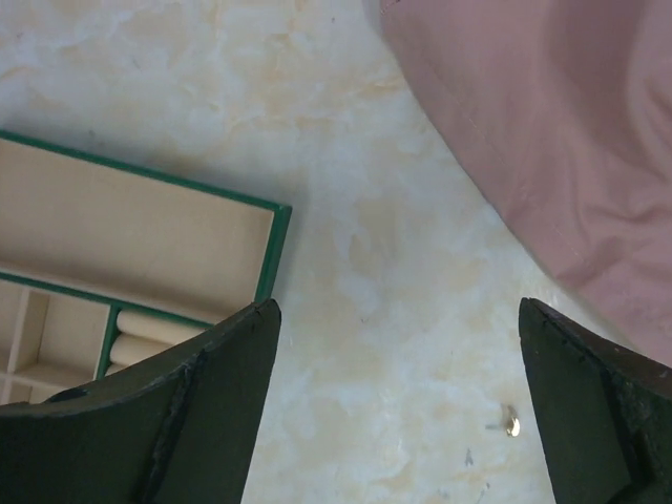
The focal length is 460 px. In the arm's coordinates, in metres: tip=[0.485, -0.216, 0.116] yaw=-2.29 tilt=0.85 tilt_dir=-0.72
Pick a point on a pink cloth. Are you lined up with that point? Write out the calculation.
Pink cloth: pixel (632, 114)
Spot straight below the gripper: (395, 284)
Gap right in the image ≈ 0.108 m
Gap up in the image ≈ 0.081 m
Image right, in the arm's axes = (cos(yaw), sin(yaw)) = (cos(-2.29), sin(-2.29)) = (-0.659, -0.752)
Image up, in the arm's axes = (-sin(yaw), cos(yaw)) = (0.752, -0.659)
Move = gap right × image right + gap up × image up = 0.108 × (-0.659, -0.752) + 0.081 × (0.752, -0.659) = (-0.010, -0.135) m
Goal = tip + move = (0.485, -0.216) + (-0.010, -0.135) = (0.475, -0.351) m
Length of the move = √((-0.010)² + (-0.135)²) = 0.135 m
Lined up (within 0.02 m)? 0.135 ≥ 0.02, so no
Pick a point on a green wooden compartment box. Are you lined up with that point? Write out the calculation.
Green wooden compartment box: pixel (87, 238)
Spot straight below the gripper: (395, 284)
Gap right in the image ≈ -0.163 m
Gap up in the image ≈ 0.024 m
Image right, in the arm's axes = (cos(yaw), sin(yaw)) = (cos(-2.29), sin(-2.29)) = (-0.659, -0.752)
Image up, in the arm's axes = (-sin(yaw), cos(yaw)) = (0.752, -0.659)
Move = gap right × image right + gap up × image up = -0.163 × (-0.659, -0.752) + 0.024 × (0.752, -0.659) = (0.125, 0.107) m
Goal = tip + move = (0.485, -0.216) + (0.125, 0.107) = (0.610, -0.109) m
Length of the move = √(0.125² + 0.107²) = 0.165 m
Lined up (within 0.02 m)? 0.165 ≥ 0.02, so no
